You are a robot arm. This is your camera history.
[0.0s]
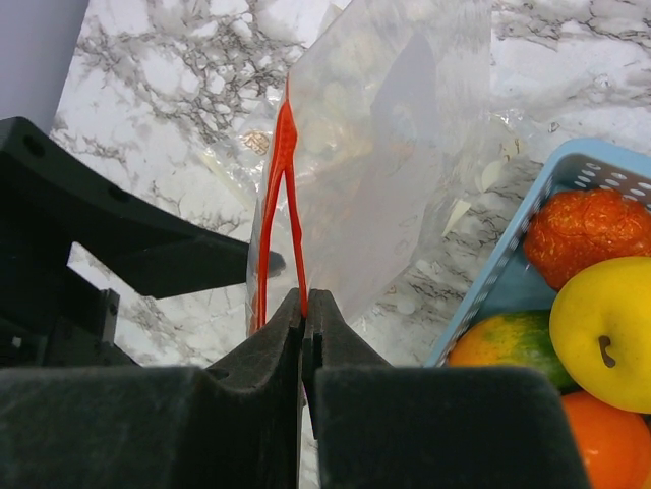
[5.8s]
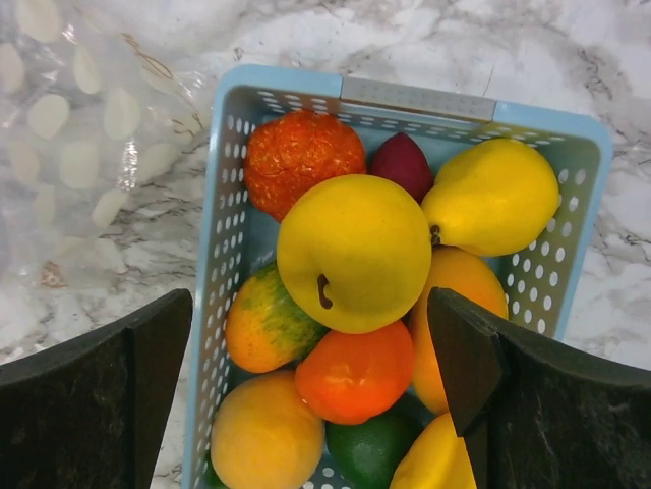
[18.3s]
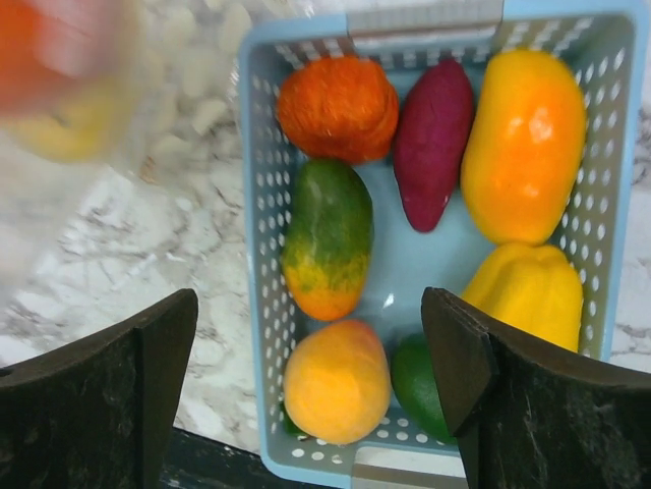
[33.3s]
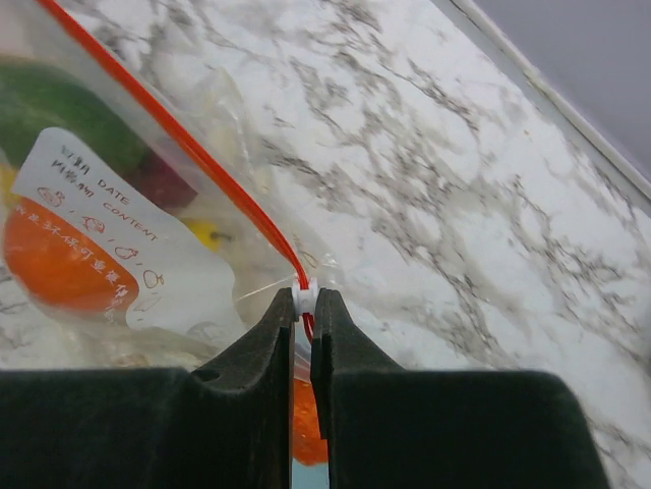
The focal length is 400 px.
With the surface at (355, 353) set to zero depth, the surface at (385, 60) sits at 319 mm.
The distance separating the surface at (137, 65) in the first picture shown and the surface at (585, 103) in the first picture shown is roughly 517 mm.
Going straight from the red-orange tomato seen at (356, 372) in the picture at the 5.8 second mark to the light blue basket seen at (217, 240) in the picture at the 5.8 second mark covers 111 mm.
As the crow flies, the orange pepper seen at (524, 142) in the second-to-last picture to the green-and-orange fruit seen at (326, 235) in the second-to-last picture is 130 mm.
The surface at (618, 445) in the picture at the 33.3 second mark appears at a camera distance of 373 mm.
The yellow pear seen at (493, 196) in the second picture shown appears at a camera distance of 213 mm.
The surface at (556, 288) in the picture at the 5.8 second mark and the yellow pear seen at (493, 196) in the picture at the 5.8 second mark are 70 mm apart.
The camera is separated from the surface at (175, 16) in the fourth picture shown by 381 mm.
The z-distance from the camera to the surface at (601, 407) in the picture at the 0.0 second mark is 229 mm.
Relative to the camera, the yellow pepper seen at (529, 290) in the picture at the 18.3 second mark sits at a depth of 227 mm.
